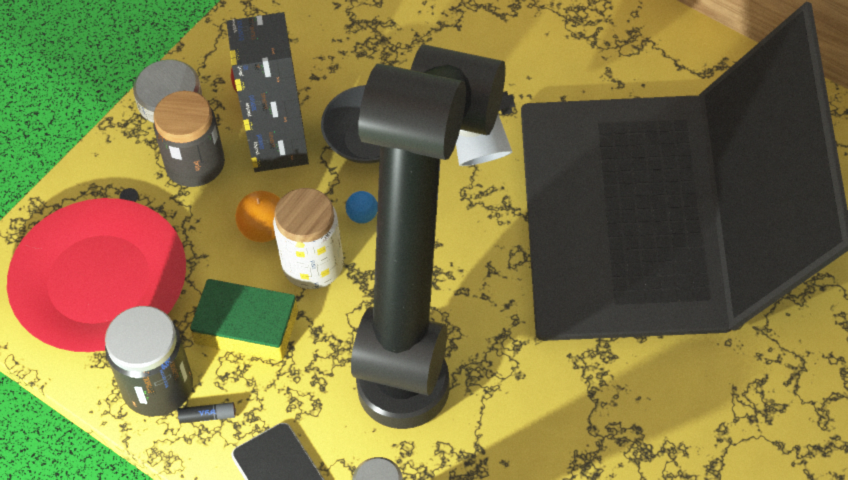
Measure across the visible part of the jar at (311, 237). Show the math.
Actual size: about 7.2 cm
Edges: (277, 243), (339, 233)
Size in the image = sqrt((339 - 277)^2 + (243 - 233)^2) = 63 px
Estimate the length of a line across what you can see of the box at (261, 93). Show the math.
Actual size: about 6.9 cm
Edges: (239, 97), (296, 87)
Size in the image = sqrt((296 - 239)^2 + (97 - 87)^2) = 58 px
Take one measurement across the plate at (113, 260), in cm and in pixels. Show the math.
Actual size: about 21.5 cm
Edges: (17, 317), (171, 227)
Size in the image = sqrt((171 - 17)^2 + (317 - 227)^2) = 178 px
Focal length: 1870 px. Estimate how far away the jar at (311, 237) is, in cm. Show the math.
Depth = focal length * actual size / size in the image = 1870 * 7.2 / 63 = 213.7 cm
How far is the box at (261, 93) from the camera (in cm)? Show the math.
Depth = focal length * actual size / size in the image = 1870 * 6.9 / 58 = 222.5 cm
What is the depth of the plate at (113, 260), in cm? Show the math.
Depth = focal length * actual size / size in the image = 1870 * 21.5 / 178 = 225.9 cm
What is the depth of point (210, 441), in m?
2.16
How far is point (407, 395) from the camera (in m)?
2.13
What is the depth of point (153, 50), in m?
3.29
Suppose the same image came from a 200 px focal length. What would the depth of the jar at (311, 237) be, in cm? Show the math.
Depth = focal length * actual size / size in the image = 200 * 7.2 / 63 = 22.9 cm
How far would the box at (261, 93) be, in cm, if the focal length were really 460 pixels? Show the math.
Depth = focal length * actual size / size in the image = 460 * 6.9 / 58 = 54.7 cm
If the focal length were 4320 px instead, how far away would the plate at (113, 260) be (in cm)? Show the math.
Depth = focal length * actual size / size in the image = 4320 * 21.5 / 178 = 521.8 cm
